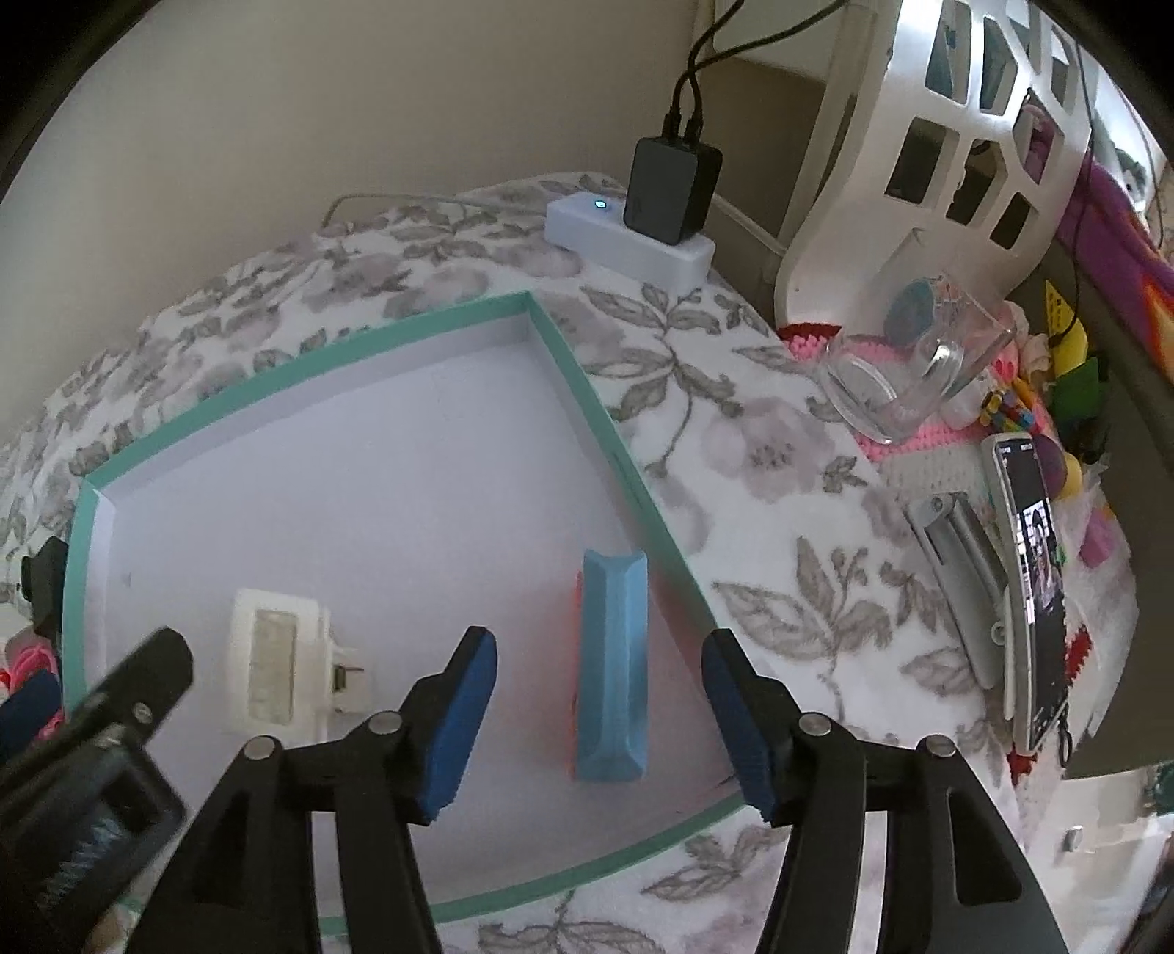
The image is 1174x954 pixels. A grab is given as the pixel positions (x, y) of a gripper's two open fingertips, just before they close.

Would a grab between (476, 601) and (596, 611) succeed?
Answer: No

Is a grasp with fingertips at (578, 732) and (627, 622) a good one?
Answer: No

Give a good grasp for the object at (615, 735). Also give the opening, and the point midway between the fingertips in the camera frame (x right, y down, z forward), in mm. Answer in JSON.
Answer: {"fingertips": [[541, 674], [665, 677]], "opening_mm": 40, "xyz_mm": [3, 51, 139]}

